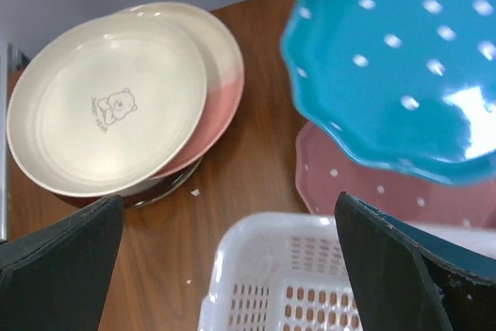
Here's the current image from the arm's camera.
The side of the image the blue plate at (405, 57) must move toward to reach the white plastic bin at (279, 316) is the left.
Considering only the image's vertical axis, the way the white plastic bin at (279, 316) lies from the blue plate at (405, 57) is down.
